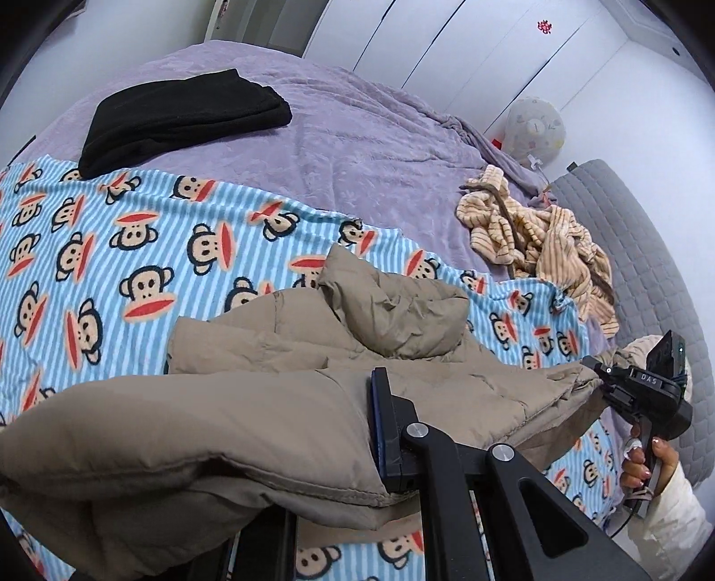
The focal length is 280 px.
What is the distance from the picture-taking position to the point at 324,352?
29.5 centimetres

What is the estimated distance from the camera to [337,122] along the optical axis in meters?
0.612

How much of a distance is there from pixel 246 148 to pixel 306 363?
442 mm

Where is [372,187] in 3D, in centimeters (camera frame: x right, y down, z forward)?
(2.7, -25.7, 55.9)

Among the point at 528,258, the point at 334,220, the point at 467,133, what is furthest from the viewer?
the point at 467,133

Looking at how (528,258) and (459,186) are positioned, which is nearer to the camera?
(528,258)

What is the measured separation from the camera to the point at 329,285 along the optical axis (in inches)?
13.10

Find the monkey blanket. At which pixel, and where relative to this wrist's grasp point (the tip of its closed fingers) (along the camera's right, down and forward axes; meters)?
[133, 250], offset (-0.297, -0.108, 0.135)

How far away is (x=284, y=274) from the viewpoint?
361 millimetres

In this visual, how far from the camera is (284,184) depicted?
17.42 inches

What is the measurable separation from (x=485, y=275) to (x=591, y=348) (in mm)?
409

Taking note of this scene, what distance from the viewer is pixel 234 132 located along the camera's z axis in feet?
1.426

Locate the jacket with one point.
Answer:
[286,402]

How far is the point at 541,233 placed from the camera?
0.626 m

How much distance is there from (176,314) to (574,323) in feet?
2.645

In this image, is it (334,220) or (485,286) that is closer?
(334,220)

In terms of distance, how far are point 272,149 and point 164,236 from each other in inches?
11.74

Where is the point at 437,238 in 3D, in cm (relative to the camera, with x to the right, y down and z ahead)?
(17.2, -14.9, 58.6)

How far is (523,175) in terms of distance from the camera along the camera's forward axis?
0.922 meters
